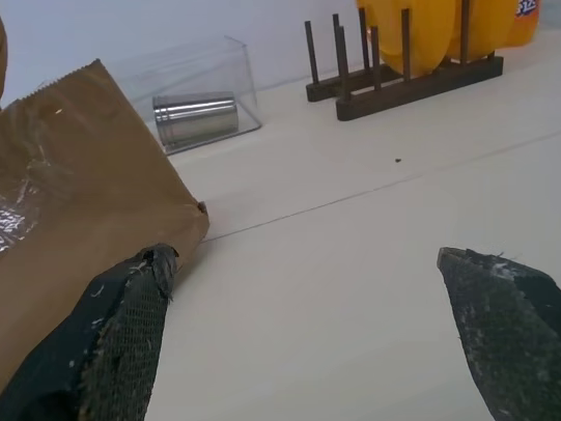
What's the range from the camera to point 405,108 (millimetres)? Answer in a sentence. Seen from the camera, point 405,108 lies at a depth of 449 millimetres.
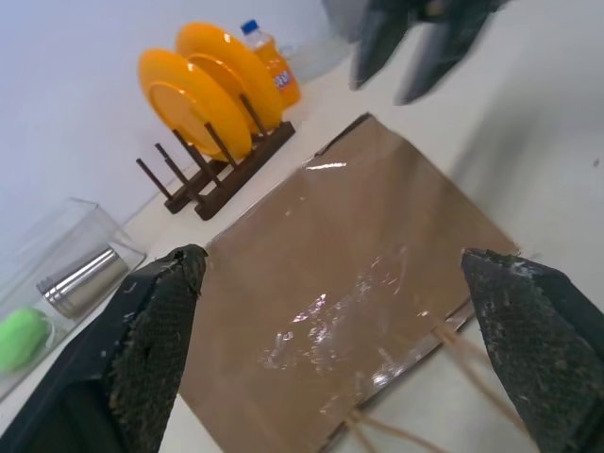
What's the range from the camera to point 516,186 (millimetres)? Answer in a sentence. Seen from the camera, point 516,186 lies at a depth of 277 millimetres.
